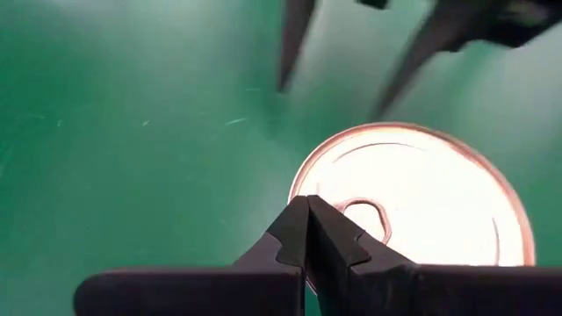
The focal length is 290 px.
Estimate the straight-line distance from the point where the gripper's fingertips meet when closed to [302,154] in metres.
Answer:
0.06

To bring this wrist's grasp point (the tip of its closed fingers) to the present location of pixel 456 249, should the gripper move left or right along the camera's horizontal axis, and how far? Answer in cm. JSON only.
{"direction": "right", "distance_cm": 7.8}

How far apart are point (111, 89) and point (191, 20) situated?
7.8 centimetres

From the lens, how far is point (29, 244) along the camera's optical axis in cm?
12.4

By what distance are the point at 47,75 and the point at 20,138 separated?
0.04 metres

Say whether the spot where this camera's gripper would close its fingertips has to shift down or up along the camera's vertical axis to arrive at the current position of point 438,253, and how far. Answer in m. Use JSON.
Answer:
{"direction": "down", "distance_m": 0.027}

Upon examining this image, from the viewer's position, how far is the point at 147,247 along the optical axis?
129mm

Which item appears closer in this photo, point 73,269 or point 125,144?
point 73,269

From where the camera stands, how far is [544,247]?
151mm

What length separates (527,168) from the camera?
0.575 ft

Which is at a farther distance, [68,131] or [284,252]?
[68,131]

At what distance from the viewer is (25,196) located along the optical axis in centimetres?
13.4

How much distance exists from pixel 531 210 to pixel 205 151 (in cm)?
18.9

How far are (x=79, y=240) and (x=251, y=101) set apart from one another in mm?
114

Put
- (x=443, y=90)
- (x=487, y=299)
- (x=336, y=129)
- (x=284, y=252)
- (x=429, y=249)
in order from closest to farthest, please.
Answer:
(x=487, y=299)
(x=284, y=252)
(x=429, y=249)
(x=336, y=129)
(x=443, y=90)

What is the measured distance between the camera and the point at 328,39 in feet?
0.69

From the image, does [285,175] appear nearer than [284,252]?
No

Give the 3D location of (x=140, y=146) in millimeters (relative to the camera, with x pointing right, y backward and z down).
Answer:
(-77, -153, -8)

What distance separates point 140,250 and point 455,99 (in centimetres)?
21.2

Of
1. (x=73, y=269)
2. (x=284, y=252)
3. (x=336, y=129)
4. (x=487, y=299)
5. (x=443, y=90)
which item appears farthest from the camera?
(x=443, y=90)

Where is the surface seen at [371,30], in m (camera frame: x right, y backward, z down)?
(0.069, -0.221, -0.102)

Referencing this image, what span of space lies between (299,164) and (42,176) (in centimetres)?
13.0

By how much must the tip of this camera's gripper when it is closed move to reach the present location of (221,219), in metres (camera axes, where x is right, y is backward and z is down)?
(-0.040, -0.029, 0.010)

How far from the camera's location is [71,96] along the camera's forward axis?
0.16 meters

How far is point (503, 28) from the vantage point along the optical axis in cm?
15.8

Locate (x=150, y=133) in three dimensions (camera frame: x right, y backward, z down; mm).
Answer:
(-74, -157, -15)

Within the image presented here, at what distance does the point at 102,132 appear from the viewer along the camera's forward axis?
0.506ft
